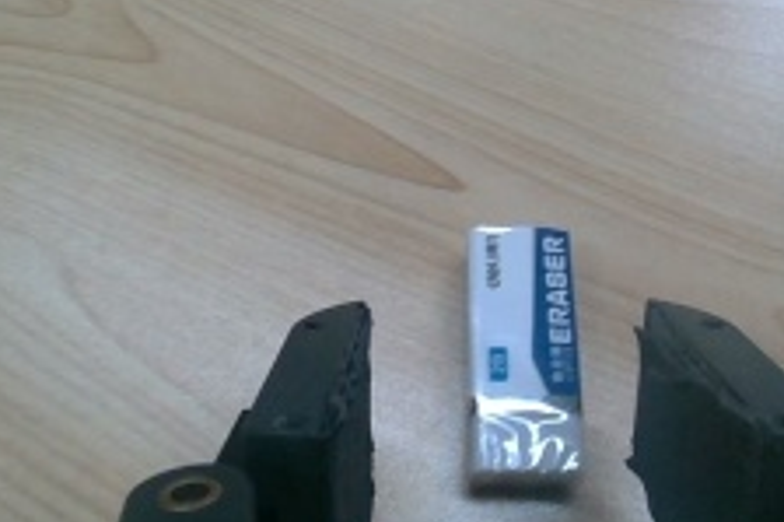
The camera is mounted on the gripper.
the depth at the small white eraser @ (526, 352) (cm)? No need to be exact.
12
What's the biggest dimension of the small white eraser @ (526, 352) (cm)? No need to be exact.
4
